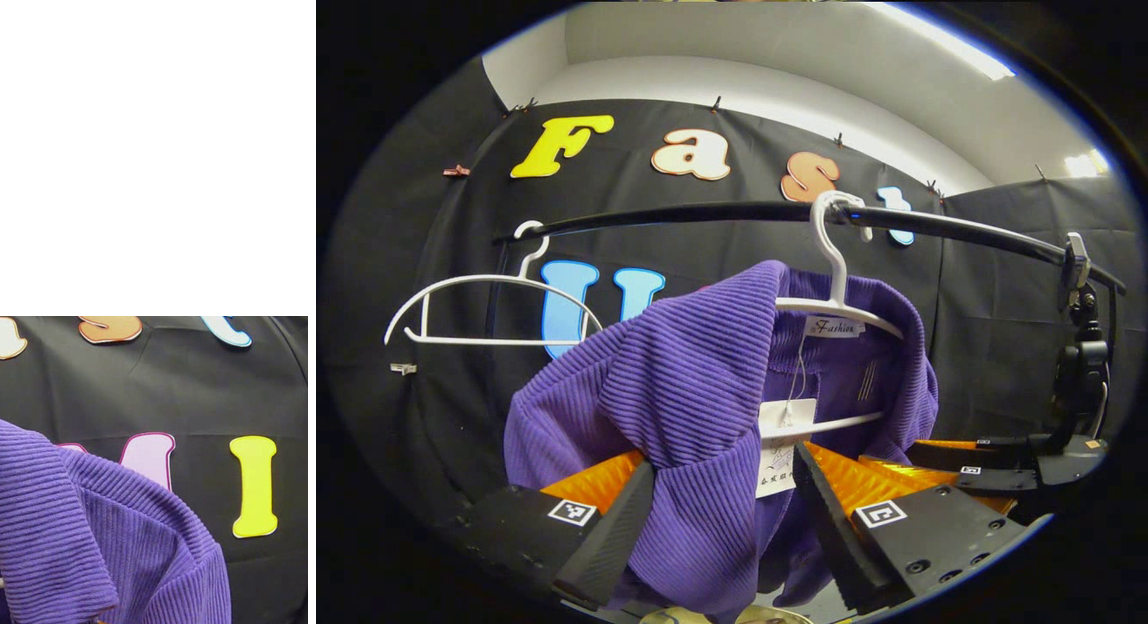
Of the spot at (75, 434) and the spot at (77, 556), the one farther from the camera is the spot at (75, 434).
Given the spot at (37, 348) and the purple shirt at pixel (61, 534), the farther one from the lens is the spot at (37, 348).
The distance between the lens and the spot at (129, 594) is 13.7 cm.
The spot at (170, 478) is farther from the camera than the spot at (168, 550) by 51.1 cm.
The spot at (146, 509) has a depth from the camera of 15.3 cm.
